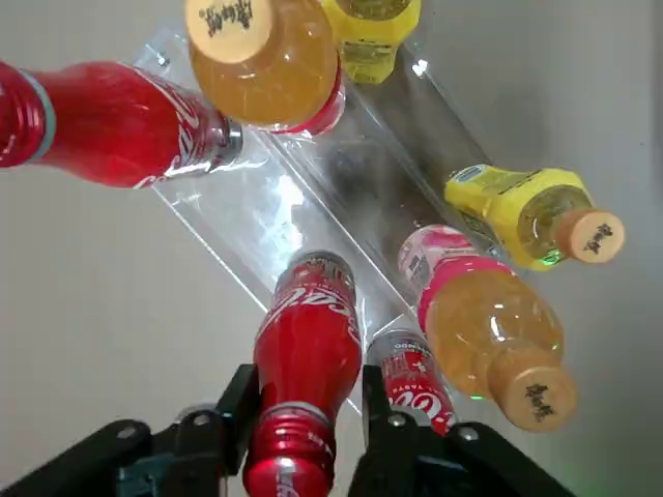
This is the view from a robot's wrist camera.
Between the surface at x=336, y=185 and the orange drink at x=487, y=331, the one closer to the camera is the orange drink at x=487, y=331.
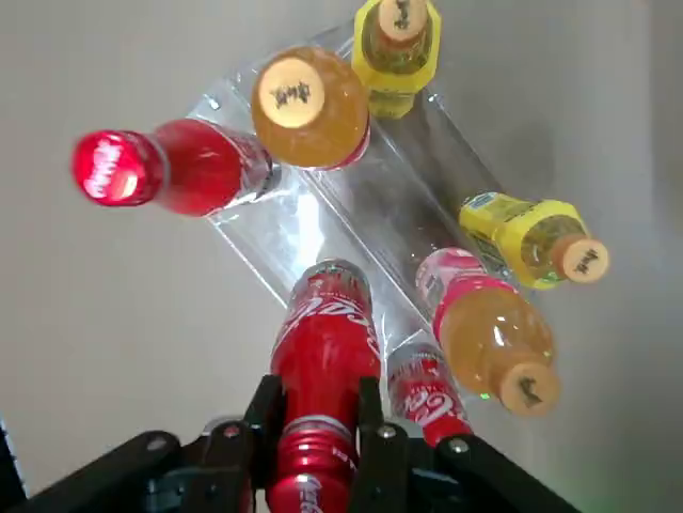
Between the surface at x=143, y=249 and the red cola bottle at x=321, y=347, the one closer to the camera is the red cola bottle at x=321, y=347.
